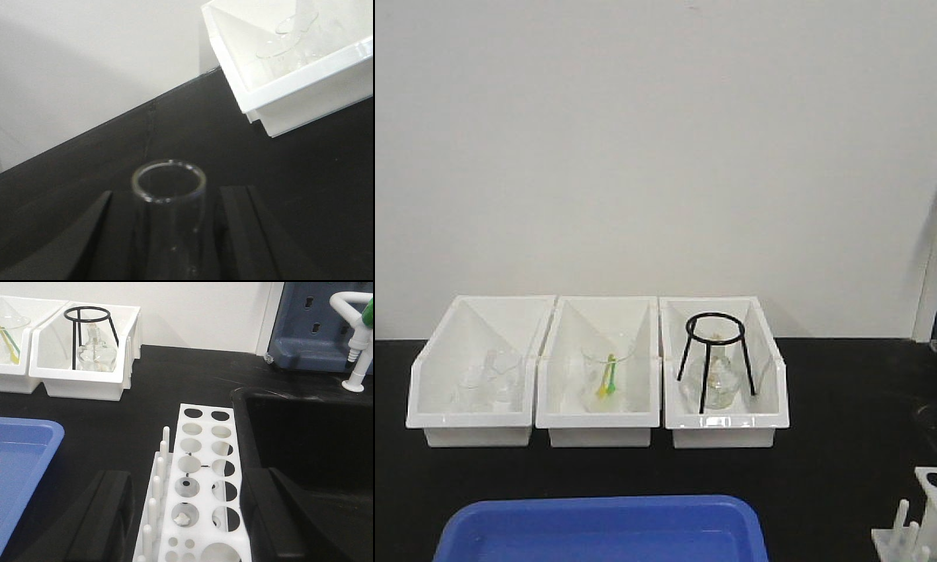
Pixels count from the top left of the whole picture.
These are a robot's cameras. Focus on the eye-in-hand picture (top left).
Prompt: What's the camera's distance to pixel (52, 38) in mm? Use a full sentence.
Response: Relative to the camera, pixel (52, 38) sits at a depth of 544 mm.

Prompt: What's the camera's distance to pixel (295, 78) in mm? Use a full sentence.
Response: Relative to the camera, pixel (295, 78) sits at a depth of 291 mm.

Prompt: What's the camera's distance to pixel (14, 235) in mm? Use a full sentence.
Response: Relative to the camera, pixel (14, 235) sits at a depth of 452 mm.

Prompt: What's the camera's distance to pixel (204, 262) in mm? Use a full sentence.
Response: Relative to the camera, pixel (204, 262) sits at a depth of 269 mm.

